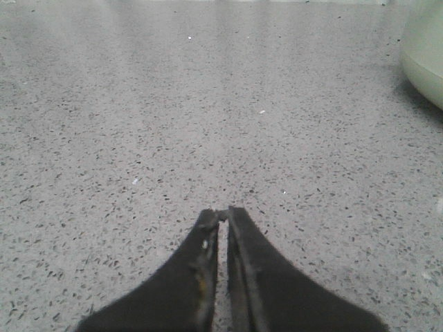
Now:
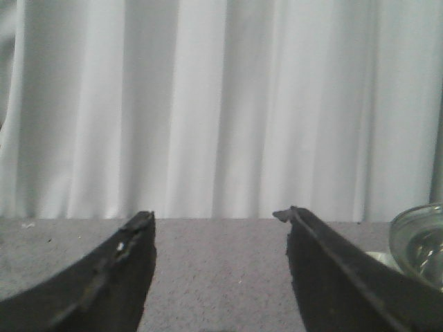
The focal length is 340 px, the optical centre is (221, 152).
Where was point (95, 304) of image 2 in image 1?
on the gripper
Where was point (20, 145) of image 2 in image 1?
out of view
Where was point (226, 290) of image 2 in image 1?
[230, 43]
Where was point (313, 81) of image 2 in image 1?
out of view
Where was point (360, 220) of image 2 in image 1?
[385, 4]
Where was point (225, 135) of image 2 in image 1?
out of view
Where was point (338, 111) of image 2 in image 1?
out of view
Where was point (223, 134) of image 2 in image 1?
out of view
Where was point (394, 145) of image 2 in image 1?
out of view
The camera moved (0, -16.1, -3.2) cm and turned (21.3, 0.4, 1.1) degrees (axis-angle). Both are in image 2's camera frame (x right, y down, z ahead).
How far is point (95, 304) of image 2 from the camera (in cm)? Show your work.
In image 1: it moves with the camera, so can't triangulate
Depth ~ 6.2 cm
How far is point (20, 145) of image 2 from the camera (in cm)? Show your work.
In image 1: out of view, so can't triangulate
Depth ~ 66.4 cm
